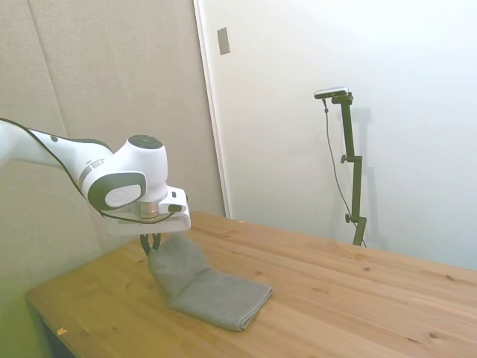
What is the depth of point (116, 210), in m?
0.675
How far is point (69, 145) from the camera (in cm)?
58.9
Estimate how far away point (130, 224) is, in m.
0.701
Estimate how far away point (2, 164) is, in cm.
42.2
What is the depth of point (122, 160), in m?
0.568
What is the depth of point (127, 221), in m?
0.696
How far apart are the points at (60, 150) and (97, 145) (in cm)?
7.0
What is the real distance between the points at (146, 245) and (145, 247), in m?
0.008
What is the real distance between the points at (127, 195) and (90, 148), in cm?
13.5
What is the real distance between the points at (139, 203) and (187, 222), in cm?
14.0
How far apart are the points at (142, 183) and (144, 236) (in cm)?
20.7
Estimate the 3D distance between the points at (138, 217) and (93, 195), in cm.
16.8
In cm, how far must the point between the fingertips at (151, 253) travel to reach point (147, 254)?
1.7
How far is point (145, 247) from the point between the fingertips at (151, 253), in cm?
4.2
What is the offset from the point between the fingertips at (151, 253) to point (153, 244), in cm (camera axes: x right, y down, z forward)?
1.5, -3.2, -3.2
